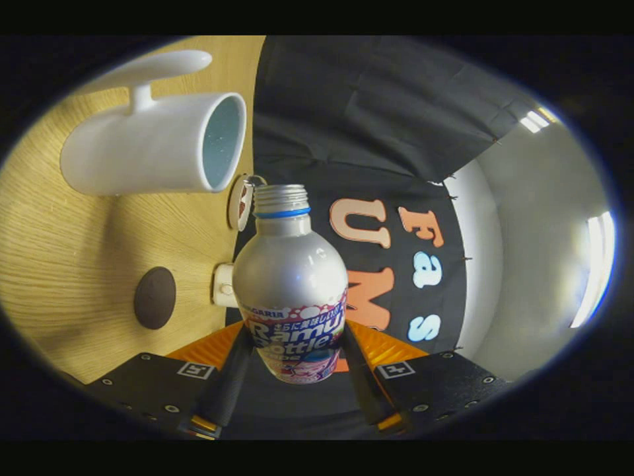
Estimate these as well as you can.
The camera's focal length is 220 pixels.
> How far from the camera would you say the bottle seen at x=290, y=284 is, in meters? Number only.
0.094
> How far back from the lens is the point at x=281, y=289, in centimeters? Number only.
9.4
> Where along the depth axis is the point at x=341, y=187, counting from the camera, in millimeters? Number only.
998
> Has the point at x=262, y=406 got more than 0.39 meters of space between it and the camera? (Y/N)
Y
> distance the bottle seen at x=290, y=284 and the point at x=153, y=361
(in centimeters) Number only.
7.9
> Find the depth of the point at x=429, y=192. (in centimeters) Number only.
110.9
